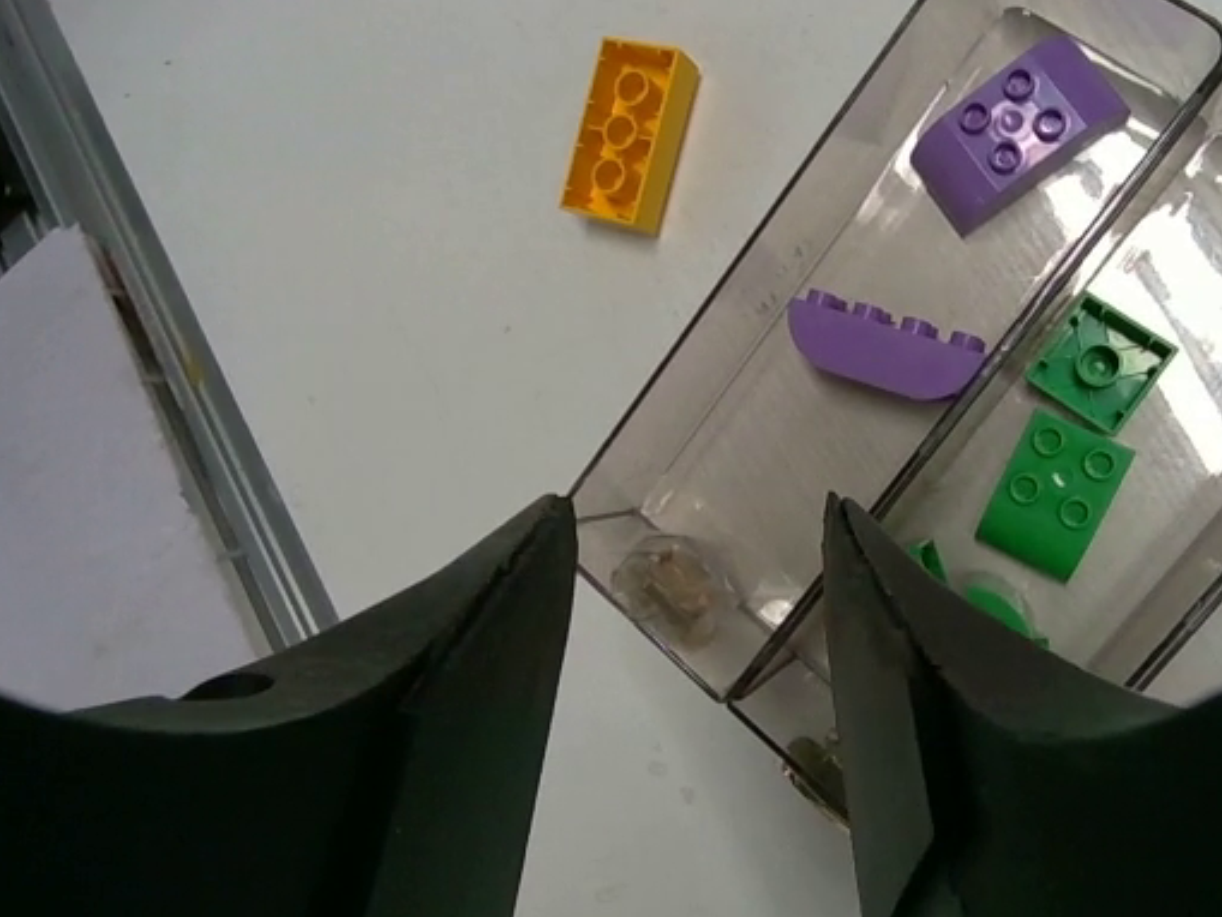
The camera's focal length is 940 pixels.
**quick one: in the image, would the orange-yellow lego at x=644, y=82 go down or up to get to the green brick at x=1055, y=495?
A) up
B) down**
B)

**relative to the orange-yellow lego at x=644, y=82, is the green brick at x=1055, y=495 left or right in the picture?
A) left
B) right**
B)

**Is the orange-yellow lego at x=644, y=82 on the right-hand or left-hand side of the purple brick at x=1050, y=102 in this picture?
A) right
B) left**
B)

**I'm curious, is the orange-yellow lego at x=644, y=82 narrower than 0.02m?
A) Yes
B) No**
B)

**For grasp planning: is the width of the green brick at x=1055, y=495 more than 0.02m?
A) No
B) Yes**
B)

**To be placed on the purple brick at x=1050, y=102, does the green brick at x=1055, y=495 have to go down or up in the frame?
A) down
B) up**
B)

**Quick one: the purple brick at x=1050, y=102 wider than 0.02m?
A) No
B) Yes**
B)

